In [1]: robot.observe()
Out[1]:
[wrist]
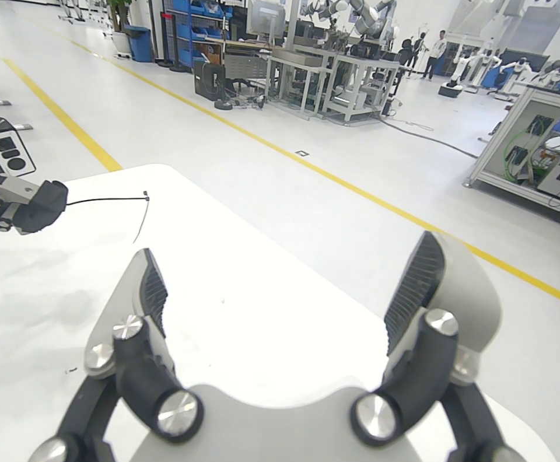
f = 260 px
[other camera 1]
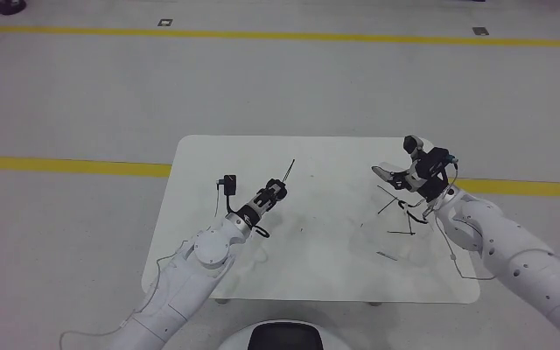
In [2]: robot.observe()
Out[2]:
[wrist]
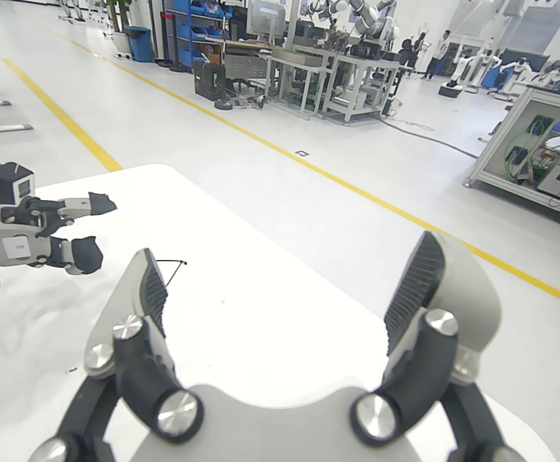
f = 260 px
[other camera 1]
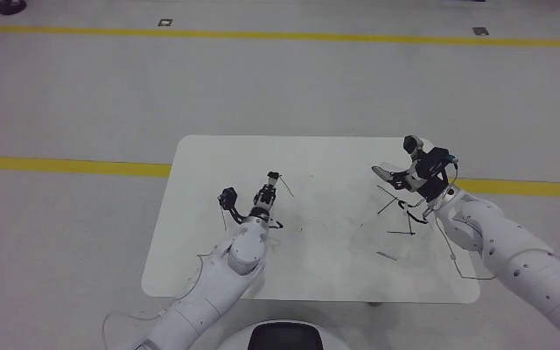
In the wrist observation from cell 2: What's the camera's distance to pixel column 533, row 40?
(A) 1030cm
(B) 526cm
(B) 526cm
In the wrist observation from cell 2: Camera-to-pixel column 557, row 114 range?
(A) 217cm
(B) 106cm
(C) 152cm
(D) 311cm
(A) 217cm
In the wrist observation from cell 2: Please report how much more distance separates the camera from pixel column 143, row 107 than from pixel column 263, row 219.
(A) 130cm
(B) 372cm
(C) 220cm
(A) 130cm
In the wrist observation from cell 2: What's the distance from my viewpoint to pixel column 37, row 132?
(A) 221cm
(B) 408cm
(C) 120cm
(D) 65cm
(A) 221cm
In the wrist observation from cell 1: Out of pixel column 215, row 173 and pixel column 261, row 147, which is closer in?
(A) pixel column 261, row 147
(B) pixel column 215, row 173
(B) pixel column 215, row 173
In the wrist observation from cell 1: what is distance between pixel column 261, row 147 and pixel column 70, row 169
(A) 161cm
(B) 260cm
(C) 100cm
(A) 161cm
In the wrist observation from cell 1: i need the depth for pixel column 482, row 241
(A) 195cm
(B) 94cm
(A) 195cm
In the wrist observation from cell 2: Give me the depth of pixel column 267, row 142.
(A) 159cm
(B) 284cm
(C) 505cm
(B) 284cm
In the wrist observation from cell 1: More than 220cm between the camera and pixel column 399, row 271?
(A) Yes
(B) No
(B) No
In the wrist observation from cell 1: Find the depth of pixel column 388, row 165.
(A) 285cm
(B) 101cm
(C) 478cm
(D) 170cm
(A) 285cm
